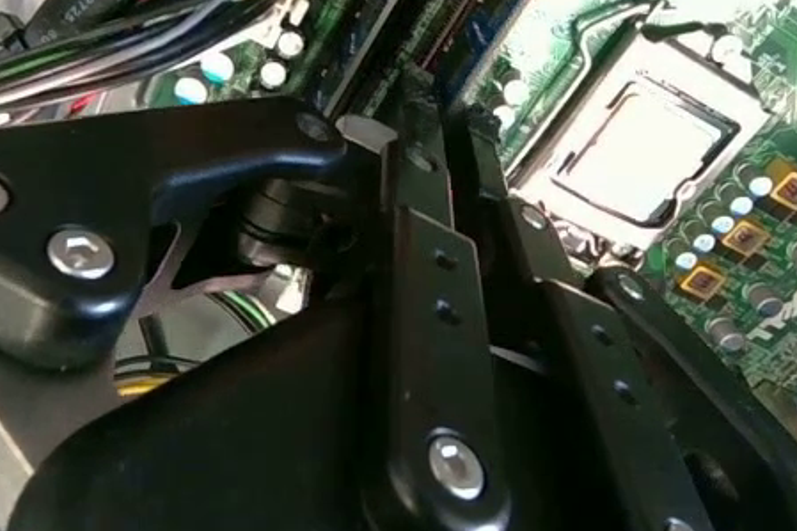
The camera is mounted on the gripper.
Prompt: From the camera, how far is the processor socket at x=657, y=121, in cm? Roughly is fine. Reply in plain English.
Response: The distance between the lens and the processor socket at x=657, y=121 is 18 centimeters.

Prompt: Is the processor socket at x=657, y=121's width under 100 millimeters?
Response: Yes

